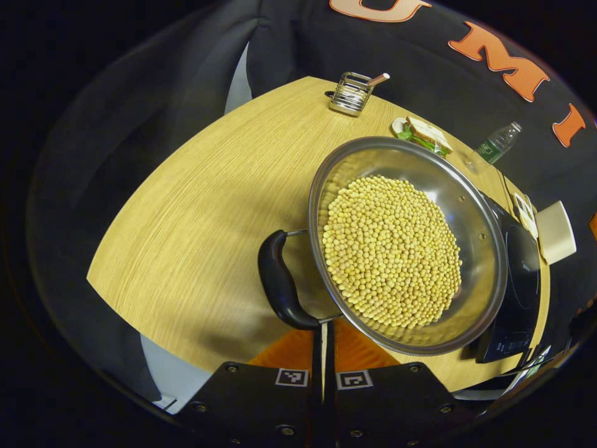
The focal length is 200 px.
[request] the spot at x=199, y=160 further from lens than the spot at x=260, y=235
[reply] yes
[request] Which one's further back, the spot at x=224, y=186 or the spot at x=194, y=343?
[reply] the spot at x=224, y=186
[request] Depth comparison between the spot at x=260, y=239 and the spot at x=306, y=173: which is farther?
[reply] the spot at x=306, y=173
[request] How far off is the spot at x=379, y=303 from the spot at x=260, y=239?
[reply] 5.4 in
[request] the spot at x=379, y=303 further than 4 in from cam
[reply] yes
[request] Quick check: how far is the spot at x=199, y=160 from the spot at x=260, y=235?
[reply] 6.1 in
